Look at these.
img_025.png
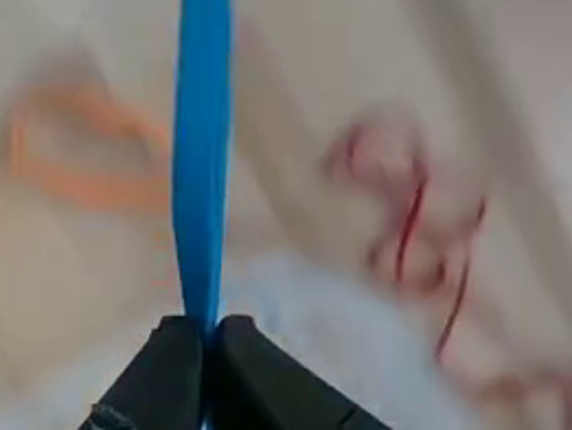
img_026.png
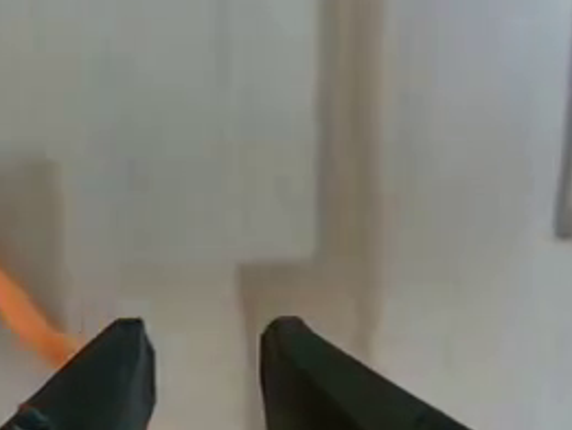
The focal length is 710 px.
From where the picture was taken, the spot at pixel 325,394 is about 8.1 centimetres away.
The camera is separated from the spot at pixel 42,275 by 11.6 centimetres.
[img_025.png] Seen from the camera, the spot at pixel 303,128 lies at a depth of 28.1 centimetres.
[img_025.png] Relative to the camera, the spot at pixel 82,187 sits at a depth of 26.8 centimetres.
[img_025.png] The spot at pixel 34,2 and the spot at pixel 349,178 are 13.7 centimetres apart.
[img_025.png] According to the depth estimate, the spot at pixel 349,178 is 28.8 centimetres from the camera.
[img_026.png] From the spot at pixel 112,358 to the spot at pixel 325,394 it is 2.6 centimetres.
